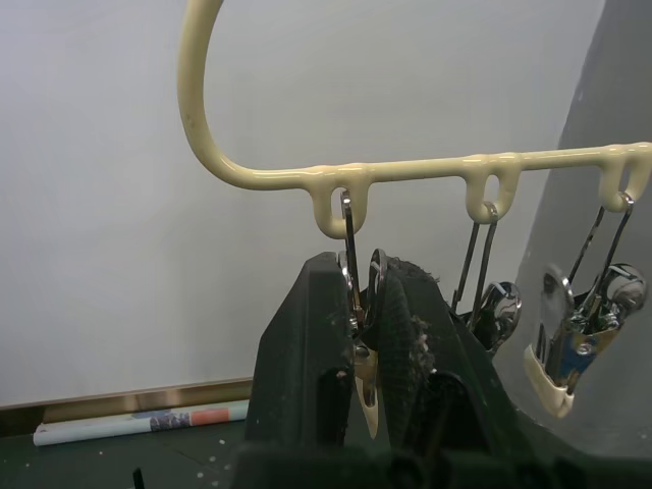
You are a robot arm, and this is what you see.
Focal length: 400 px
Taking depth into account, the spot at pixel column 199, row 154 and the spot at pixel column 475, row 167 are 3.3 in apart.
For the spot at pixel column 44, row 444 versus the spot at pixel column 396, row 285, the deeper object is the spot at pixel column 44, row 444.
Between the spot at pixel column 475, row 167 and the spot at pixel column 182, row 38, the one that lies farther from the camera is the spot at pixel column 475, row 167.
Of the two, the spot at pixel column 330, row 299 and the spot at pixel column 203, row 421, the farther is the spot at pixel column 203, row 421.
